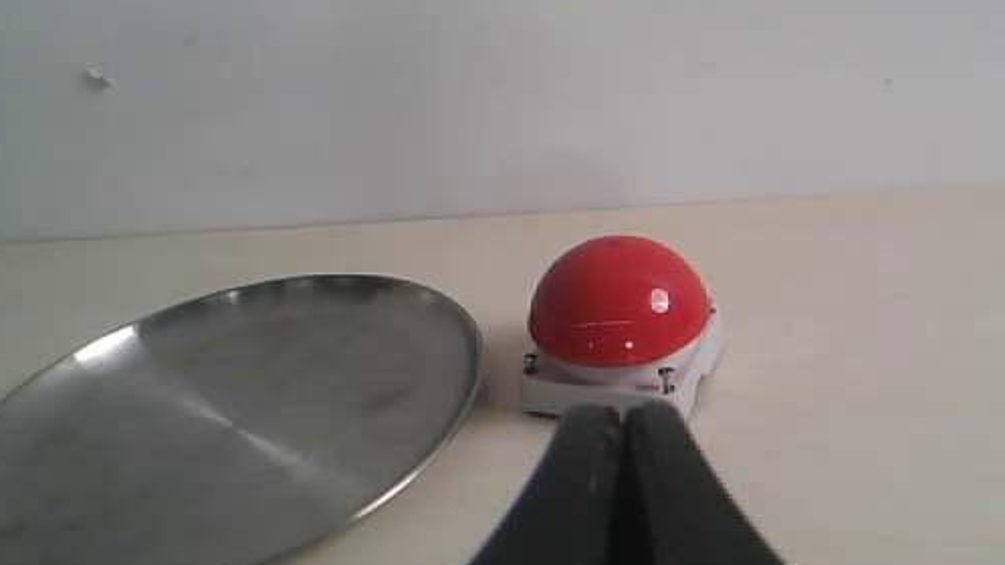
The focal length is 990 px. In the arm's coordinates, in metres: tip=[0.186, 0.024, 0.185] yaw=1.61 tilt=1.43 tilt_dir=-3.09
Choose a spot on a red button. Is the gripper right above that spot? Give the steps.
Red button: at (622, 301)
Where the gripper would land: below the picture
Error right in the picture ≈ -0.014 m
Error up in the picture ≈ 0.296 m
Picture right, in the arm's axes = (cos(yaw), sin(yaw)) = (cos(1.61), sin(1.61)) = (-0.039, 0.999)
Picture up, in the arm's axes = (-sin(yaw), cos(yaw)) = (-0.999, -0.039)
Move = error right * picture right + error up * picture up = -0.014 * (-0.039, 0.999) + 0.296 * (-0.999, -0.039) = (-0.295, -0.026) m
New position = tip + move = (0.186, 0.024) + (-0.295, -0.026) = (-0.109, -0.002) m
Distance to move = sqrt((-0.295)^2 + (-0.026)^2) = 0.296 m
Lined up (within 0.02 m)? 0.296 >= 0.02, so no
